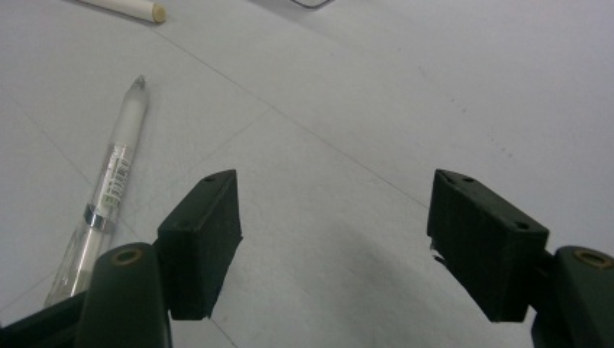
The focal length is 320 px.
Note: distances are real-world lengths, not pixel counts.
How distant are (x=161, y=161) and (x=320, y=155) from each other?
3.08 inches

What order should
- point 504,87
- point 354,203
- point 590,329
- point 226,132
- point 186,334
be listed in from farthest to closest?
point 504,87
point 226,132
point 354,203
point 186,334
point 590,329

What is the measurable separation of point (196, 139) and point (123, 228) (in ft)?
0.18

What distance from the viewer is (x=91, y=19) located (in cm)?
22.4

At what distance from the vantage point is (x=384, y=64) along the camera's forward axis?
0.661 feet

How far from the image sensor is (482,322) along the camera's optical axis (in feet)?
0.38

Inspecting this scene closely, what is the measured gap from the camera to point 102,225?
131 millimetres

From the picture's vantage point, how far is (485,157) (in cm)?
16.1

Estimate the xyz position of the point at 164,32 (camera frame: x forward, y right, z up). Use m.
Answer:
(0.216, -0.098, 0.097)

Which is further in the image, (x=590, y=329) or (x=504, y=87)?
(x=504, y=87)

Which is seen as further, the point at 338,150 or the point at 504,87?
the point at 504,87

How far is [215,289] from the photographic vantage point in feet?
0.25

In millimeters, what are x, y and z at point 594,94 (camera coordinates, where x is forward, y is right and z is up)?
(191, 176, 48)

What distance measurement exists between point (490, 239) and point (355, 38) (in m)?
0.18

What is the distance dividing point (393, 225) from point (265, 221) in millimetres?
55

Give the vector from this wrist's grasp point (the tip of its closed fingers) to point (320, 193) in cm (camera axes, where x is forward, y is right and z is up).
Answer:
(3.3, -0.2, -0.3)

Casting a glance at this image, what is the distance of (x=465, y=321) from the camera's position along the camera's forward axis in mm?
116

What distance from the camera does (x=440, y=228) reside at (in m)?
0.09

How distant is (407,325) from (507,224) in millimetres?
66

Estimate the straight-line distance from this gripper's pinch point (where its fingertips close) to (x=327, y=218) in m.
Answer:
0.03

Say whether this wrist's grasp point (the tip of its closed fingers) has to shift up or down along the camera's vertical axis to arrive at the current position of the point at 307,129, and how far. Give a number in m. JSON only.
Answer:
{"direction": "up", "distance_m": 0.030}

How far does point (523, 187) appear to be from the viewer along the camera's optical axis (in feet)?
0.49

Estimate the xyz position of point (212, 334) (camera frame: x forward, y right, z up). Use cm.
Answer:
(11.1, -3.3, -5.7)

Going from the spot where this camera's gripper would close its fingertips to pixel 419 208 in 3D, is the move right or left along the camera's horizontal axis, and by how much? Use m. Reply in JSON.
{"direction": "right", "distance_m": 0.042}

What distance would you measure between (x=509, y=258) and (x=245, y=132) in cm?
13.0

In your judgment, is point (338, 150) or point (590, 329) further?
point (338, 150)

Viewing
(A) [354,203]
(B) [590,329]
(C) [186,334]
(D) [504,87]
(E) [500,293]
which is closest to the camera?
(B) [590,329]
